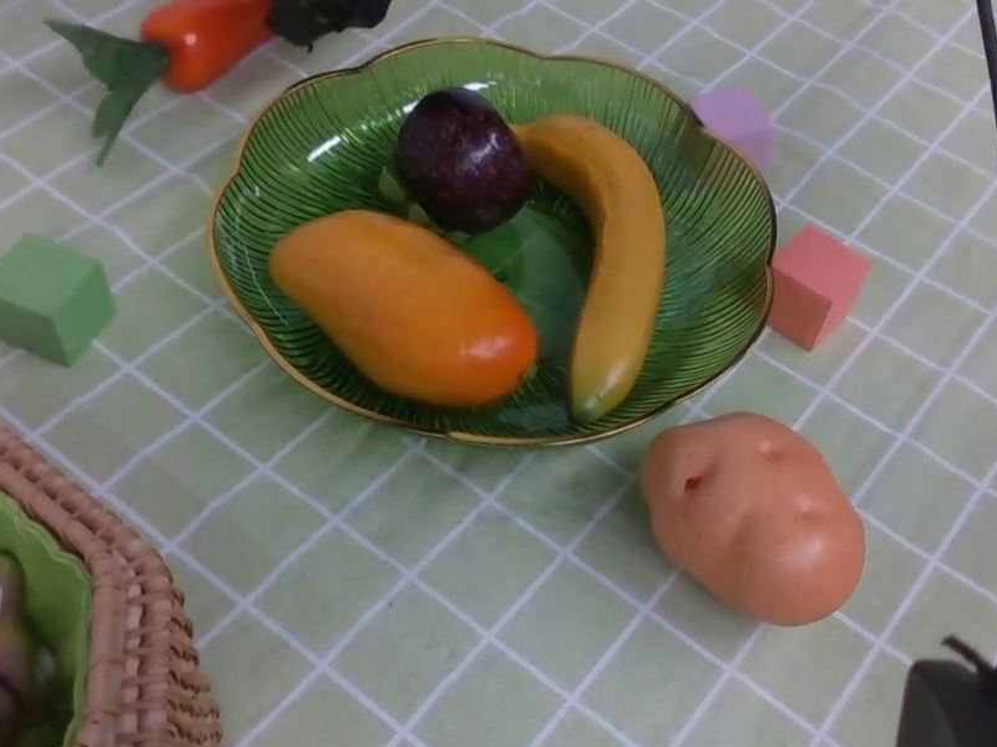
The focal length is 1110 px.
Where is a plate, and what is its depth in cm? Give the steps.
Position in the image: (314, 156)
Edge pixels: (218, 192), (771, 296)
Apparent span = √((771 − 218)² + (296 − 192)²) = 563 px
Actual span ≈ 24.7 cm
Distance = focal length × actual span / apparent span = 1110 × 24.7 / 563 = 48.7 cm
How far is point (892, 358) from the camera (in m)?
0.531
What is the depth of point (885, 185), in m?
0.607
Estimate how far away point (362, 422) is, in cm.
47.7
